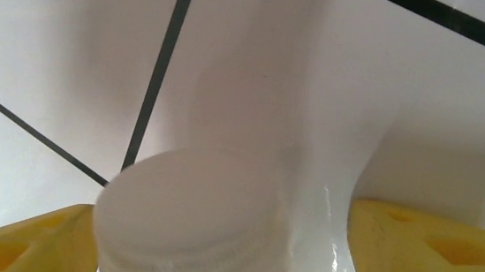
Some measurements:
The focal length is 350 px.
Please say distance from gripper finger tip until the white bottle cap at (189, 212). Report lengths in m. A rough figure will do. Just the number.
=> 0.01
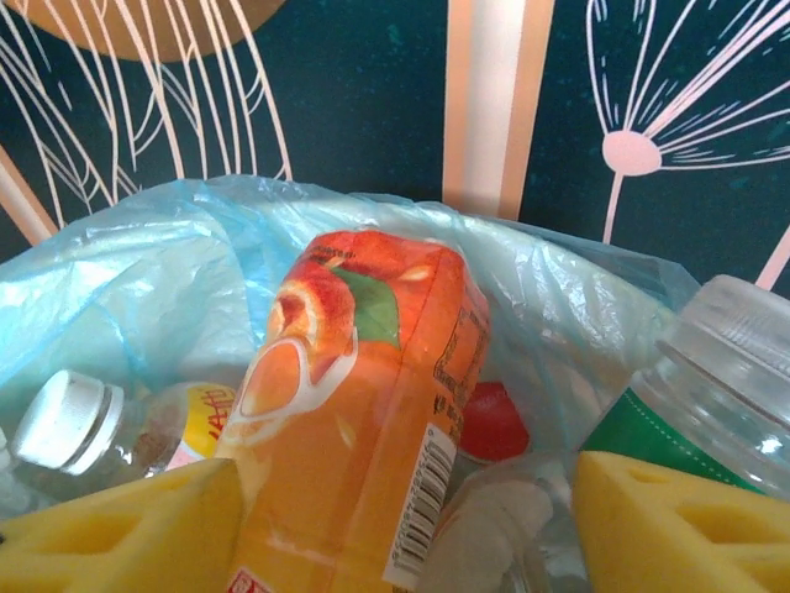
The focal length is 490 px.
Please say distance from gripper finger tip until the orange bottle at (372, 372). Report lengths in m. A rough figure will do. Just the number.
=> 0.02
